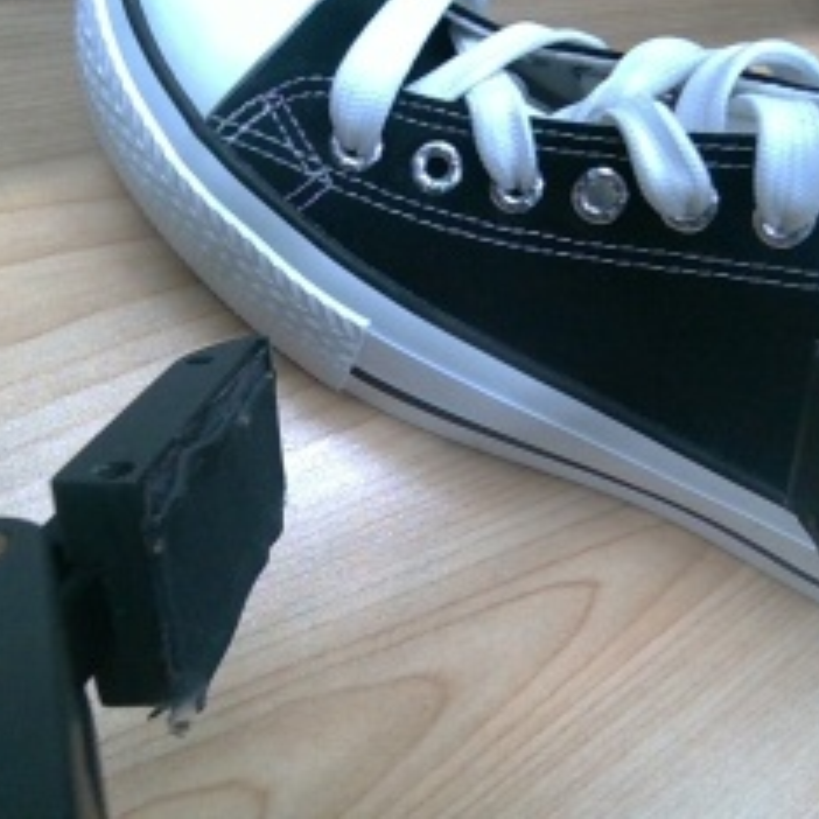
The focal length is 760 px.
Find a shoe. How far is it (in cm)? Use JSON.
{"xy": [551, 253], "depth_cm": 14.2}
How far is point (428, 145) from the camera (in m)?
0.14
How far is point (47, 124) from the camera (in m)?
0.17
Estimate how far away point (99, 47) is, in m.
0.15
